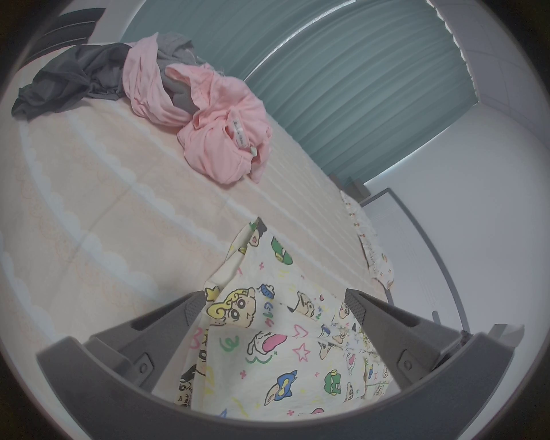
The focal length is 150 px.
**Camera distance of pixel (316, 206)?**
Roughly 52.9 cm from the viewpoint.

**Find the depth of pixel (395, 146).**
Pixel (395, 146) sits about 122.3 cm away.

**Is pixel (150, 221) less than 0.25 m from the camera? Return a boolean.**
True

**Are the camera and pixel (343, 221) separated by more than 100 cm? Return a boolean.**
False

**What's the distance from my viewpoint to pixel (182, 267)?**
Depth: 12.5 cm.

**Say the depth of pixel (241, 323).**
11.5 cm.

